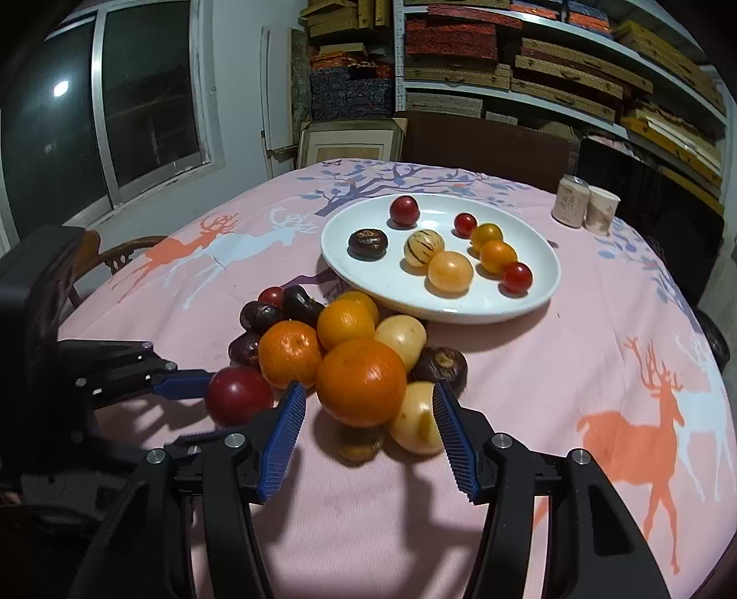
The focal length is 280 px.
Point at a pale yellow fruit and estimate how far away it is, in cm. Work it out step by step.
Pixel: (400, 331)
Edge pixels: (386, 319), (419, 353)
Size in pixels = √((419 − 386)² + (353 − 319)²) = 47 px
Actual size ≈ 3.1 cm
Distance from the camera = focal length × actual size ÷ size in pixels = 280 × 3.1 ÷ 47 = 18.5 cm
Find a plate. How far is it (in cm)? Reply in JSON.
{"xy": [395, 281], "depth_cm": 26.6}
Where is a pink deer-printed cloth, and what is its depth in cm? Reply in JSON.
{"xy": [362, 541], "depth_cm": 11.0}
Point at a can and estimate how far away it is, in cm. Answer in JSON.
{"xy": [571, 198], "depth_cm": 38.3}
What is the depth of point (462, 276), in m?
0.24
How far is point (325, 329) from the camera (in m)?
0.17
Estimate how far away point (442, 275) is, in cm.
24.0
